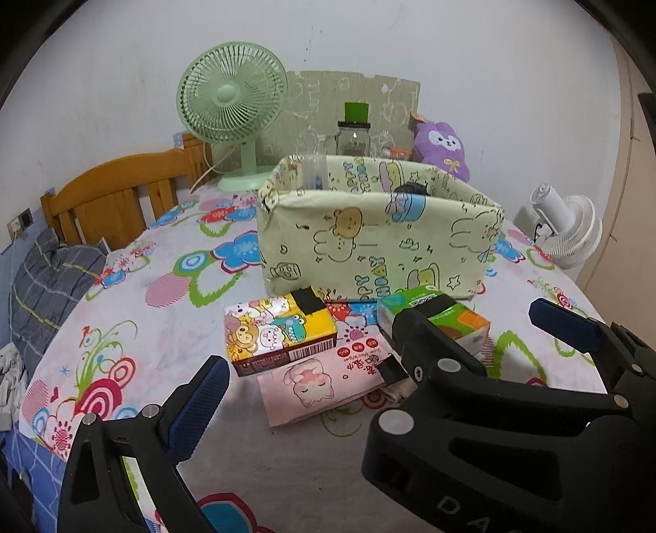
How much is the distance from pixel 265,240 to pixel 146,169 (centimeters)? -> 70
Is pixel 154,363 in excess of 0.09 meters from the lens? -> yes
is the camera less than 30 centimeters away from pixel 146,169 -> no
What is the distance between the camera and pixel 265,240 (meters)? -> 0.17
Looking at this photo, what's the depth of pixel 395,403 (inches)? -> 6
